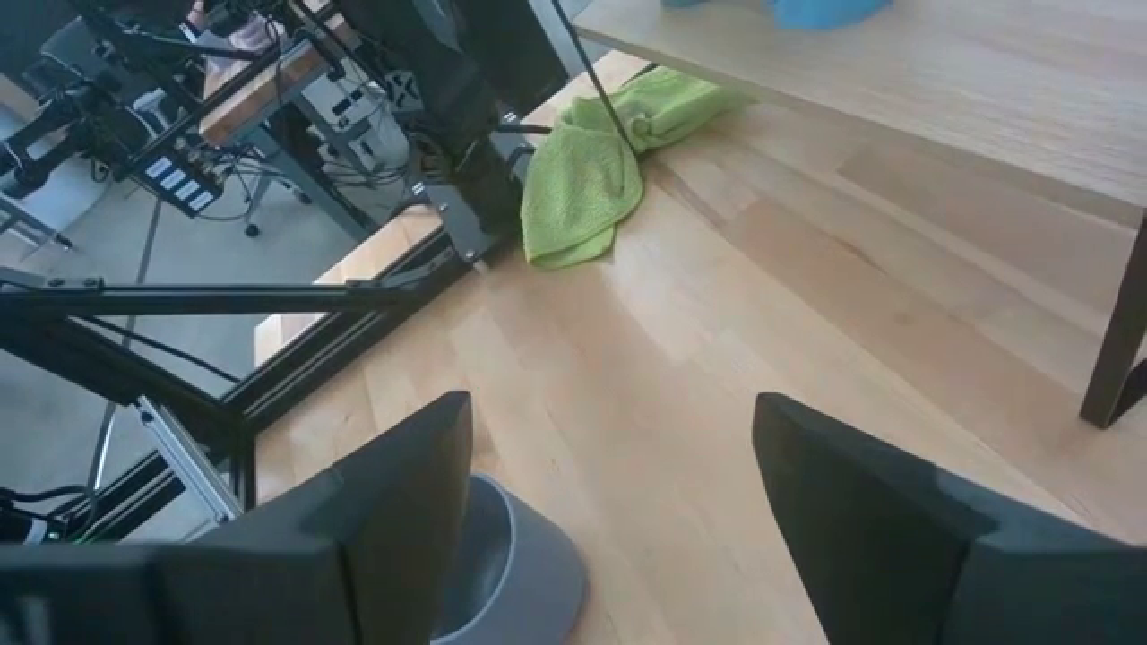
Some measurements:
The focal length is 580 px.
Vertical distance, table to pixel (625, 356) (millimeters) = 0
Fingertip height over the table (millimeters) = 241
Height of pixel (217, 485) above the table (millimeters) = 22
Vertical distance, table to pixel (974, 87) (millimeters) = 147
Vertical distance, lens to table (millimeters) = 332
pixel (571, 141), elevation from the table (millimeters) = 60
